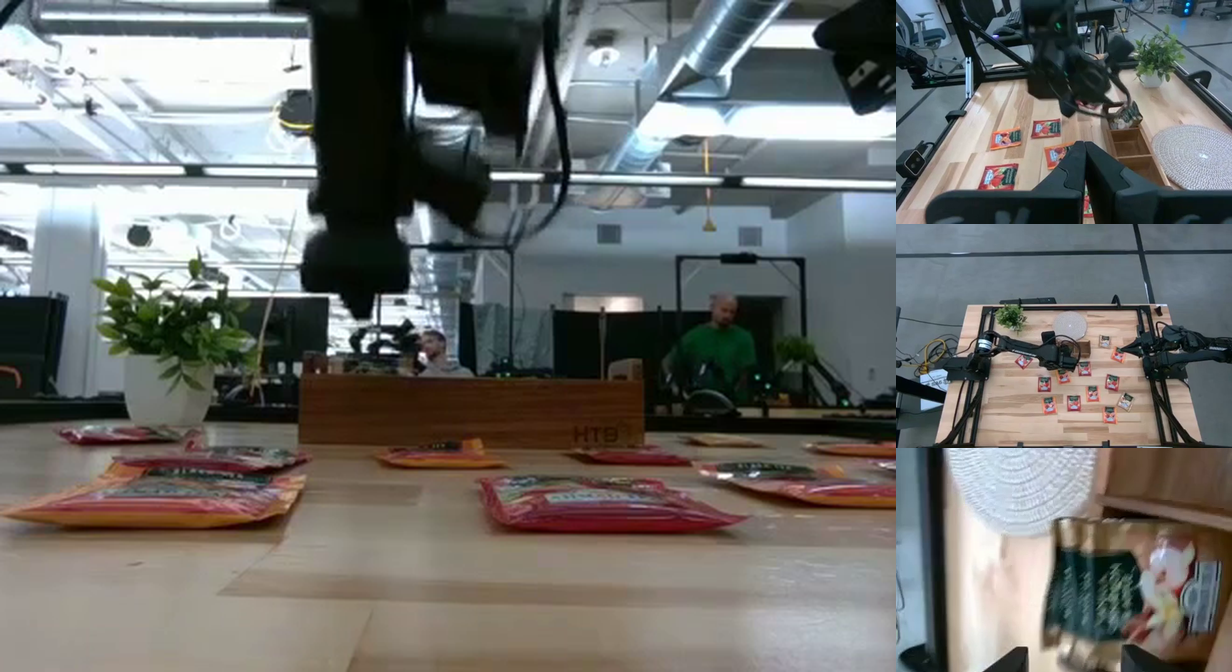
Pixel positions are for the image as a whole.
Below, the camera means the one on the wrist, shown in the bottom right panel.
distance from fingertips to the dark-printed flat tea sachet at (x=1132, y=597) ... 5.1 centimetres.
